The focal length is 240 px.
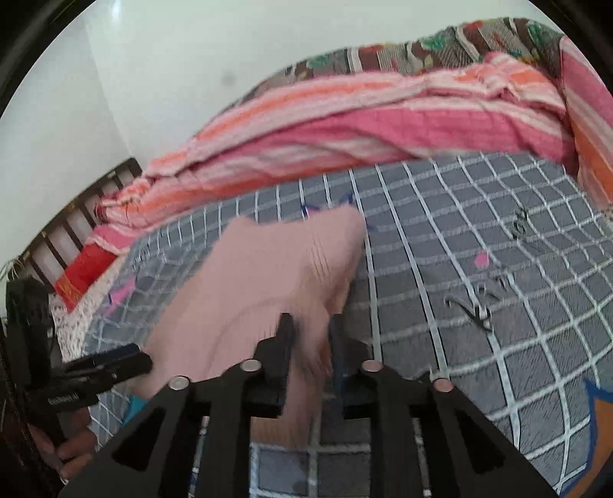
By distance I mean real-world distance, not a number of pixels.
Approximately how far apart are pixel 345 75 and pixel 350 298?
0.454 meters

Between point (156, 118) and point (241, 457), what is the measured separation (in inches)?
50.38

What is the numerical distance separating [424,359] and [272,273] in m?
0.136

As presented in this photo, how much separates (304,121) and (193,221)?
30.5cm

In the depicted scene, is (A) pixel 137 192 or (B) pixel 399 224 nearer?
(B) pixel 399 224

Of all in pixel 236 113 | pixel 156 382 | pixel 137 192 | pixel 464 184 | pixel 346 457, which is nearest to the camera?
pixel 346 457

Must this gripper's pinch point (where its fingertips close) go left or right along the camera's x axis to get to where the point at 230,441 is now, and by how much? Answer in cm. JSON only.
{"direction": "left", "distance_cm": 2.1}

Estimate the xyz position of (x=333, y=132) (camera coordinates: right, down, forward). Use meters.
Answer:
(0.039, -0.219, 0.360)

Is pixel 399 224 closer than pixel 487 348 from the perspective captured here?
No

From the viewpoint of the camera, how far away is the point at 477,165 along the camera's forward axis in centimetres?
26.2

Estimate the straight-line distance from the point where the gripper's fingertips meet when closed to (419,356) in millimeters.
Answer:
77

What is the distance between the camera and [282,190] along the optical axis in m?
0.390

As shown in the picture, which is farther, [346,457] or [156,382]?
[156,382]

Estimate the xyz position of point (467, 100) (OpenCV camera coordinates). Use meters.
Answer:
(0.253, -0.259, 0.252)

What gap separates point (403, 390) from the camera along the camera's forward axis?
6.4 cm

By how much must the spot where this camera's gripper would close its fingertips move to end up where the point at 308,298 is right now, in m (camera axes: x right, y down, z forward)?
(-0.003, -0.012, 0.023)

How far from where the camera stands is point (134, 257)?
0.511 m

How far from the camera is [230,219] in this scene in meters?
0.415

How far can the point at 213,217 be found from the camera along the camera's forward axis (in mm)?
437

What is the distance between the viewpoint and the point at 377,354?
0.152 meters

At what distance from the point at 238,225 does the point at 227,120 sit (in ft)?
1.015

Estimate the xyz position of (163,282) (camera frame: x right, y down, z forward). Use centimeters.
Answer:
(-26.8, 3.8, 36.9)

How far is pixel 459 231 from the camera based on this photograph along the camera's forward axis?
22.3 cm

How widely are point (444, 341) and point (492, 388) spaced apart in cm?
5.1

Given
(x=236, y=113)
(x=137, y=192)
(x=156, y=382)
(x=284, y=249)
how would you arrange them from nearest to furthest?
1. (x=156, y=382)
2. (x=284, y=249)
3. (x=236, y=113)
4. (x=137, y=192)

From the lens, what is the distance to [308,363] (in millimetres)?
116

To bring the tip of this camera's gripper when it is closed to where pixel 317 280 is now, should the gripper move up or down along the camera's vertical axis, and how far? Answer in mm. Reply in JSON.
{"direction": "up", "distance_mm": 22}
